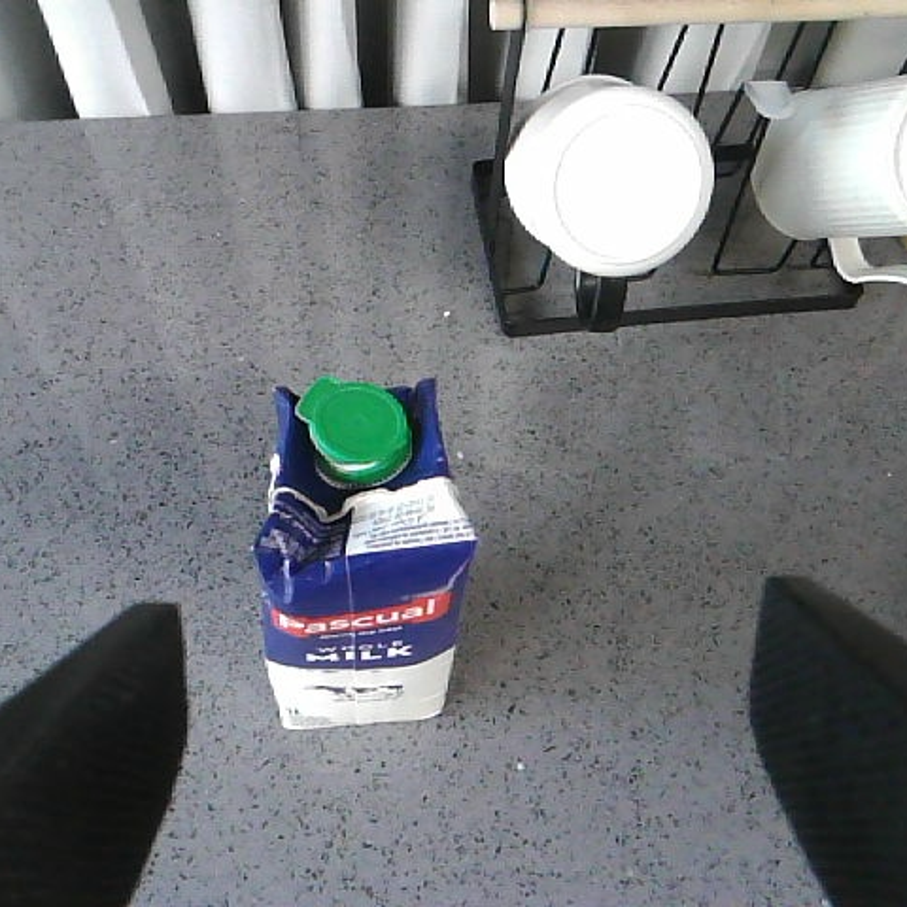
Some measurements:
To list the cup ahead of the green cap at (354, 416) when naming things across the image from one edge to the other, which edge, left or right, do you begin at?
Answer: right
Suppose someone mistakenly exchanged the positions of the green cap at (354, 416) and the cup. Would the cup end up on the left or right of the green cap at (354, 416) from this camera's view?
Answer: left
If an ultrasonic sensor beside the lens pinged both, which echo would return first: the green cap at (354, 416) or the cup?
Answer: the green cap
